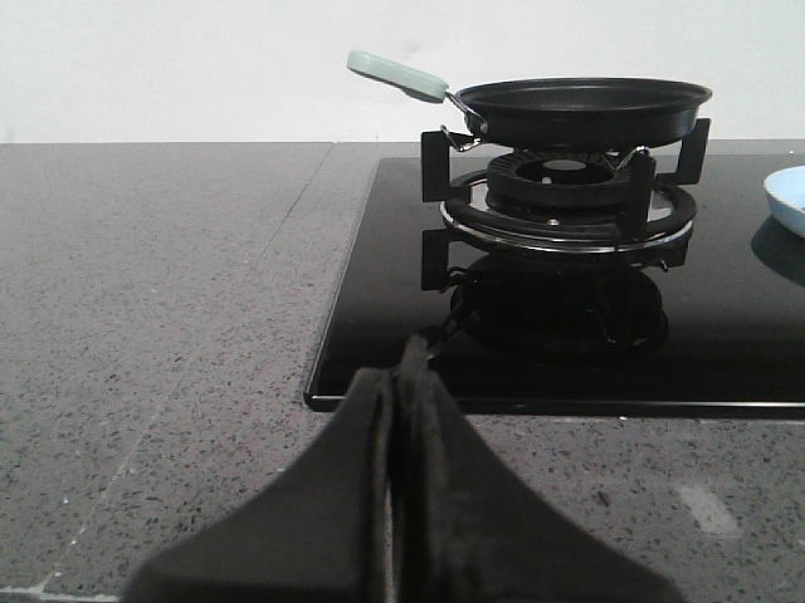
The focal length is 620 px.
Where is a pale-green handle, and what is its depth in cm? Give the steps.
Pixel: (396, 74)
Edge pixels: (348, 59), (449, 96)
Span in pixels = sqrt((449 - 348)^2 + (96 - 59)^2) = 108 px
Actual span: about 6.6 cm
Depth = focal length * actual span / span in pixels = 620 * 6.6 / 108 = 37.9 cm
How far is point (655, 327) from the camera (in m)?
0.30
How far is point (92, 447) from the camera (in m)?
0.23
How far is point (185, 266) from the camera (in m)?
0.39
